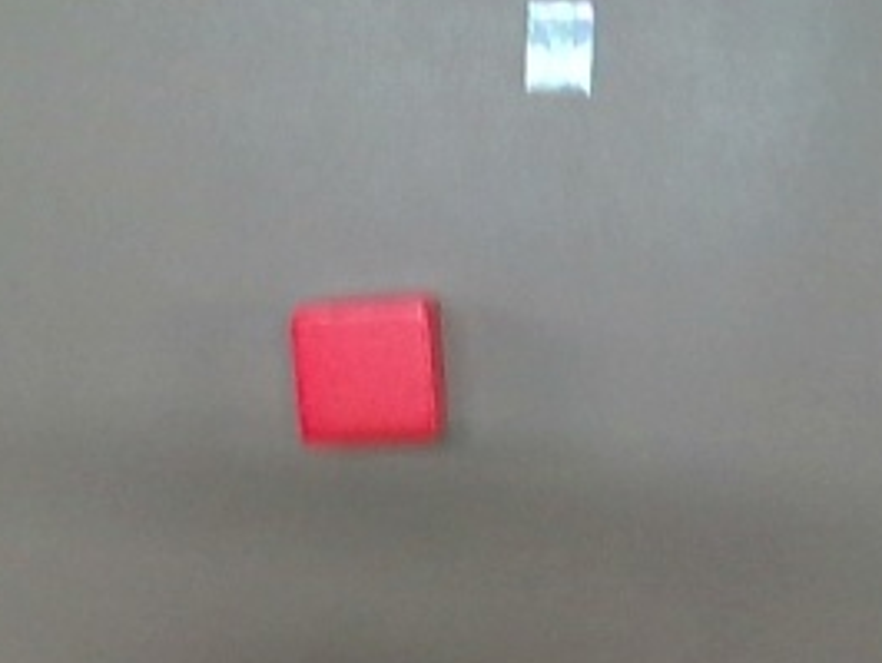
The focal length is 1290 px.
the red block seen at (369, 359) how wide
[A] 109 mm
[B] 50 mm
[C] 236 mm
-> [B]
depth of the red block seen at (369, 359)
[A] 241 mm
[B] 451 mm
-> [B]
